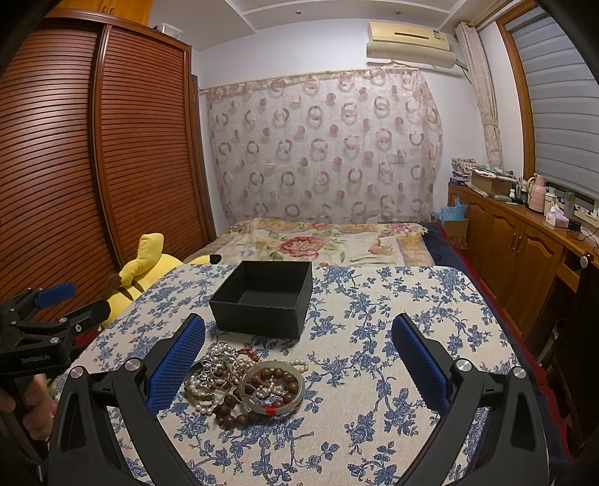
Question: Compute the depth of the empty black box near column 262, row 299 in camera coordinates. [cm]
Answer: 39 centimeters

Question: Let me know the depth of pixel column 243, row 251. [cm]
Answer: 123 centimeters

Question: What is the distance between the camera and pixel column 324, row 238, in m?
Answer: 1.36 meters

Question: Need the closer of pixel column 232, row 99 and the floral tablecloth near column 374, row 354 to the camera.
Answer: the floral tablecloth near column 374, row 354

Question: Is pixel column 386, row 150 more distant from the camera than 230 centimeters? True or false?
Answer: false

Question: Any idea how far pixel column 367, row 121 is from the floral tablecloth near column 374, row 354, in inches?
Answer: 83 inches

